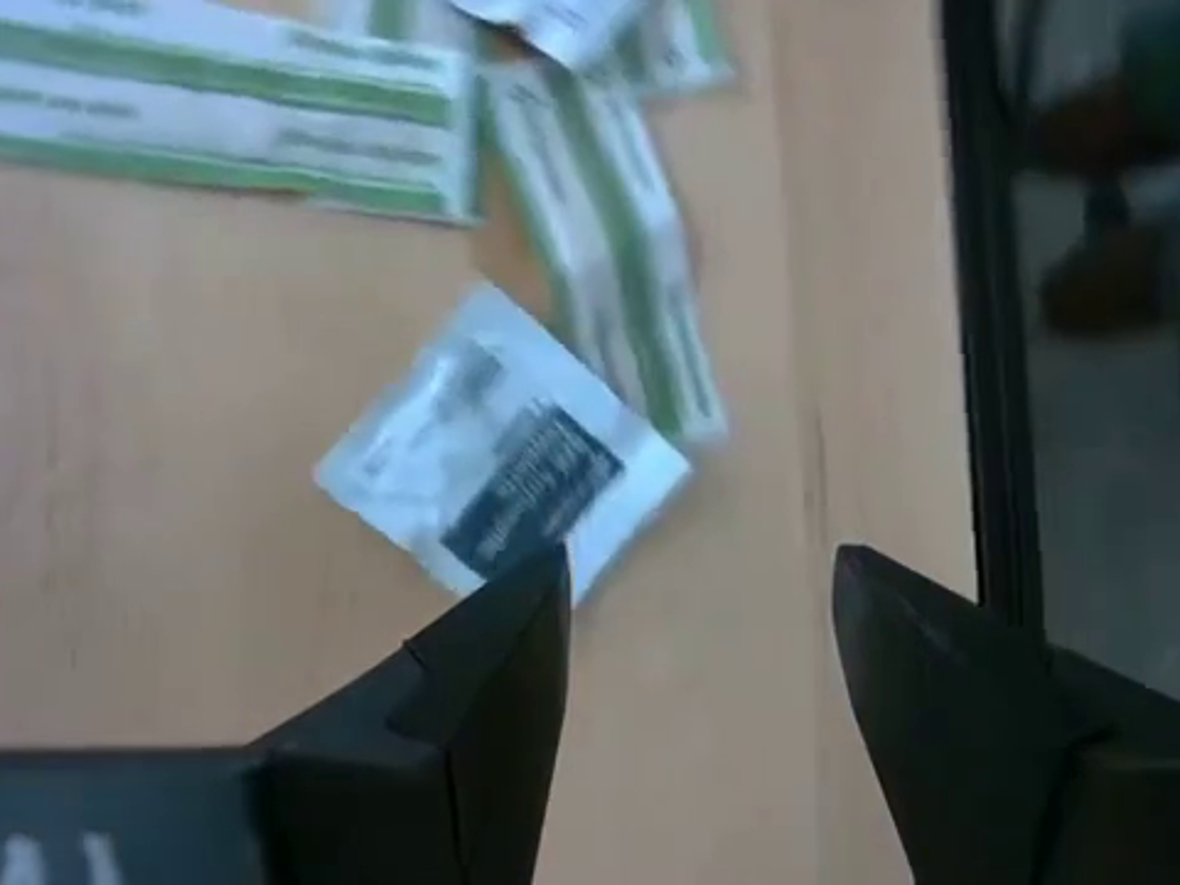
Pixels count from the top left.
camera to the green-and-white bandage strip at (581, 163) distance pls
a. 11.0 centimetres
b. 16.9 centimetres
b.
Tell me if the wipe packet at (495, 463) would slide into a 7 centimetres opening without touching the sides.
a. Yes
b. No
a.
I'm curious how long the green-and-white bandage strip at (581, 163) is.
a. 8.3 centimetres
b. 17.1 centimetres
a.
